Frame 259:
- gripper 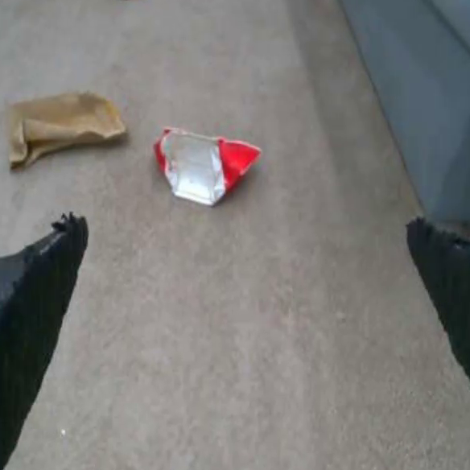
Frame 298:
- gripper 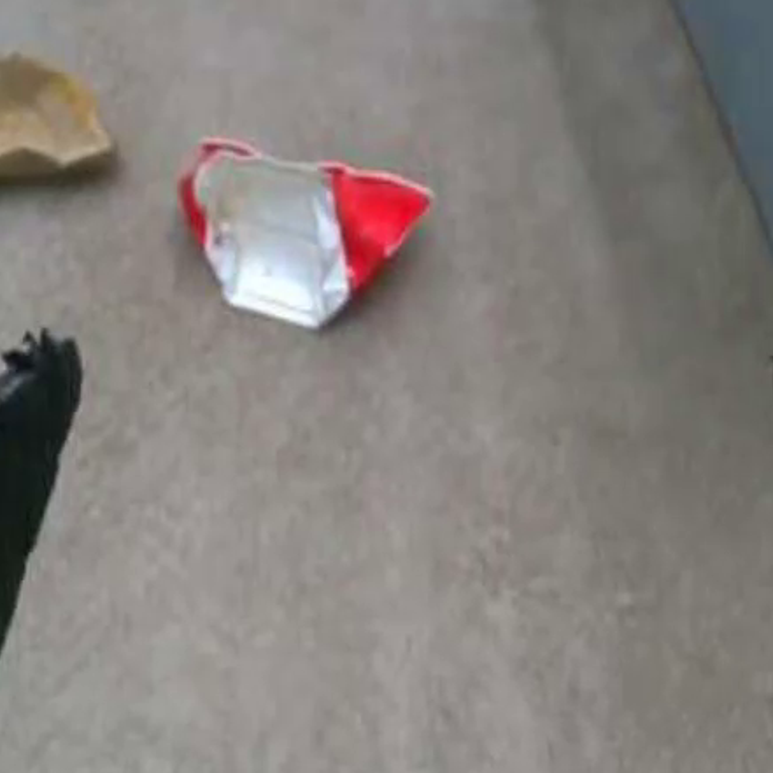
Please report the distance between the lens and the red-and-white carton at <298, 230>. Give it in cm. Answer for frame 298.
The red-and-white carton at <298, 230> sits about 49.9 cm away.
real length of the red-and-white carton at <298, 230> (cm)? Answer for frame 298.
I'd say 13.6 cm.
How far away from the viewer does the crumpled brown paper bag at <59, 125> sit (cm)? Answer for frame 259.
It's roughly 60.2 cm from the lens.
